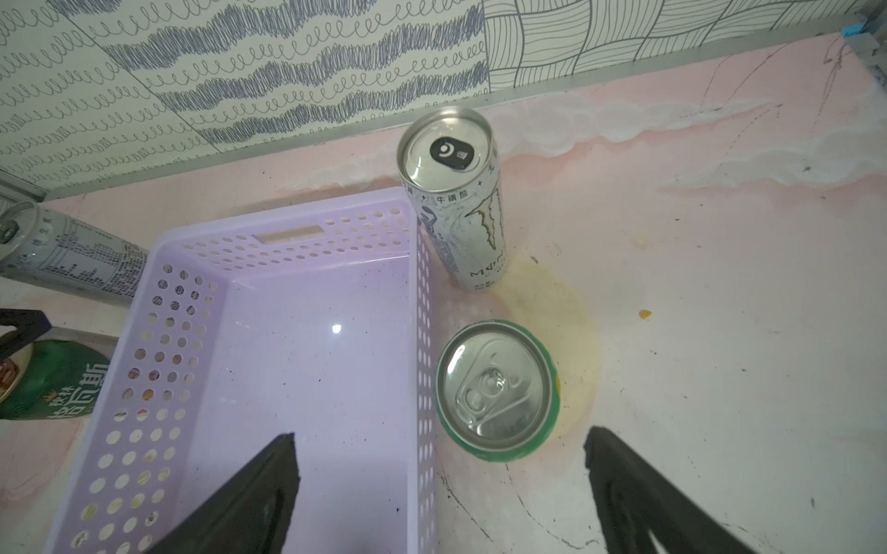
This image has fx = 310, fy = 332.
Could you estimate how far the green can @ (496, 388) is from the fingertips of the gripper? No need to be exact.
about 0.06 m

